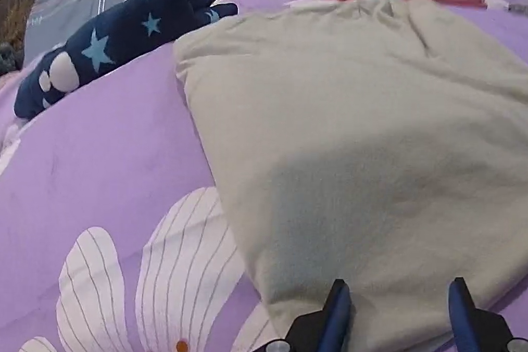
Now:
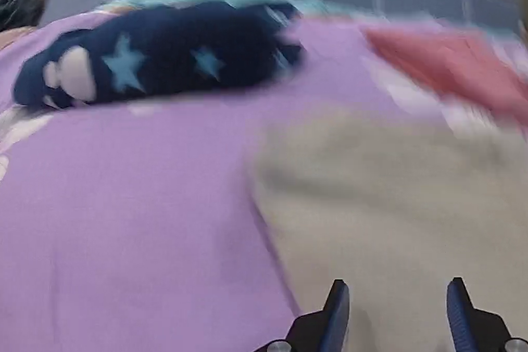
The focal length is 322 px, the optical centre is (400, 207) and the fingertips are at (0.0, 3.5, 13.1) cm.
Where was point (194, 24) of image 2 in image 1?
[138, 4]
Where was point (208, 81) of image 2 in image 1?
[154, 37]
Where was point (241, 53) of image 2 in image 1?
[175, 13]
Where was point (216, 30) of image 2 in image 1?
[151, 1]
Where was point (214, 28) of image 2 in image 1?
[150, 1]
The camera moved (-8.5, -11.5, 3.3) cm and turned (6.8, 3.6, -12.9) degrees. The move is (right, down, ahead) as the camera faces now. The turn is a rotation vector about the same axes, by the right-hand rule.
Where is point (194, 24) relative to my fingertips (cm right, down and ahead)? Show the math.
Same point in image 1: (138, 4)
Lens distortion: too large to triangulate
Estimated depth ≈ 19.4 cm
Right of the camera ≈ -17.1 cm
Down from the camera ≈ -15.2 cm
Offset = (right, down, depth) - fingertips = (-17.1, -15.2, 19.4) - (0.0, 3.5, 13.1) = (-17.1, -18.7, 6.3) cm
Would closing now pinch that exact spot? no
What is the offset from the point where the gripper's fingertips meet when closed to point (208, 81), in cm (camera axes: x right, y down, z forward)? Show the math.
Same point in image 1: (154, 37)
Lens distortion: too large to triangulate
Estimated depth ≈ 21.6 cm
Right of the camera ≈ -15.8 cm
Down from the camera ≈ -10.4 cm
Offset = (right, down, depth) - fingertips = (-15.8, -10.4, 21.6) - (0.0, 3.5, 13.1) = (-15.8, -13.9, 8.5) cm
Would closing now pinch that exact spot? no
